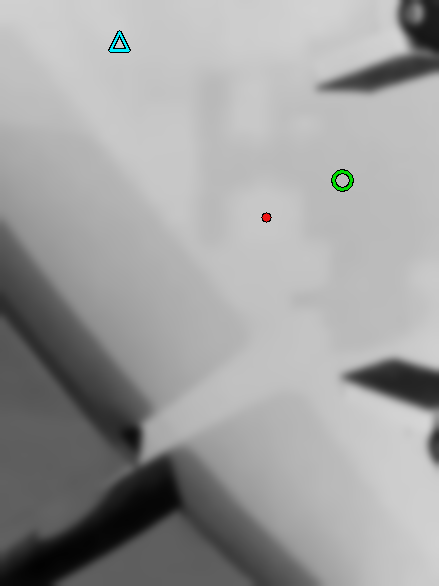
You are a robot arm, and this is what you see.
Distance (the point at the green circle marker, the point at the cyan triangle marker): 13.1 centimeters.
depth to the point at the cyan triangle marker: 22.5 centimeters.
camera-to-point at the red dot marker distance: 24.5 centimeters.
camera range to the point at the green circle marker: 23.8 centimeters.
